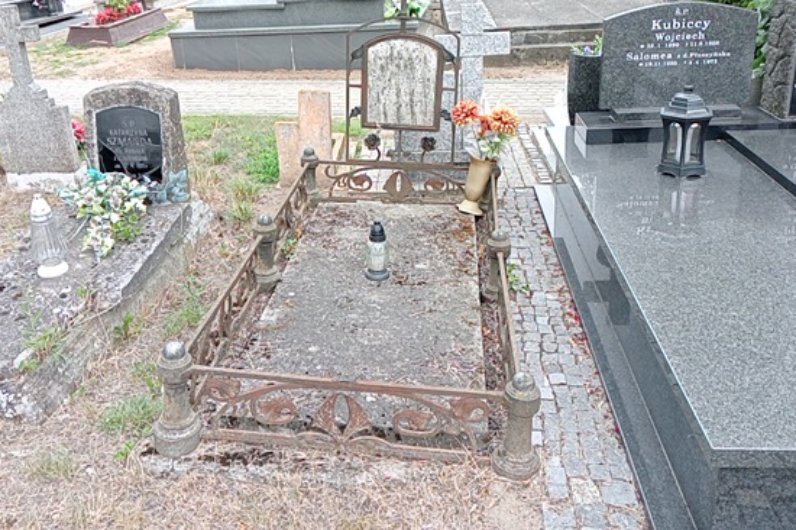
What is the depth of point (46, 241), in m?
2.961
